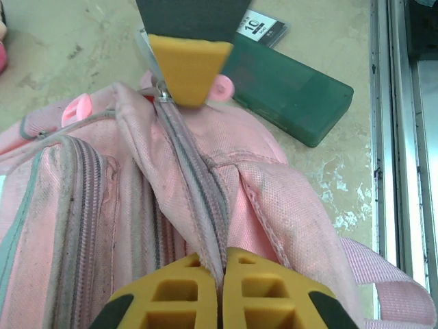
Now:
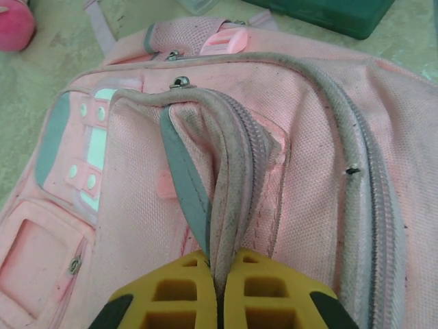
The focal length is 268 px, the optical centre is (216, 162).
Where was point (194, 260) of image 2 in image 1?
on the gripper
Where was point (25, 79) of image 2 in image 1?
out of view
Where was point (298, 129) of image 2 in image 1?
hidden
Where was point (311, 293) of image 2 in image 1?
on the gripper
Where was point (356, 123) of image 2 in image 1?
hidden
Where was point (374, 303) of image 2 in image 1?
out of view
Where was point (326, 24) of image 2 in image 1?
[281, 127]
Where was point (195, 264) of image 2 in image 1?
on the gripper
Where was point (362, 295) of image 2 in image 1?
out of view
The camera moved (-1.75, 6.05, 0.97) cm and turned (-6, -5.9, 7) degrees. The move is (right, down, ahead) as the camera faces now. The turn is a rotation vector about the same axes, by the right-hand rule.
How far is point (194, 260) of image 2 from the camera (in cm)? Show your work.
Same point in image 1: it moves with the camera, so can't triangulate
Estimated depth ≈ 8.1 cm
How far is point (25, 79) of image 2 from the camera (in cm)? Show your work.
Same point in image 1: out of view, so can't triangulate
Estimated depth ≈ 44.3 cm
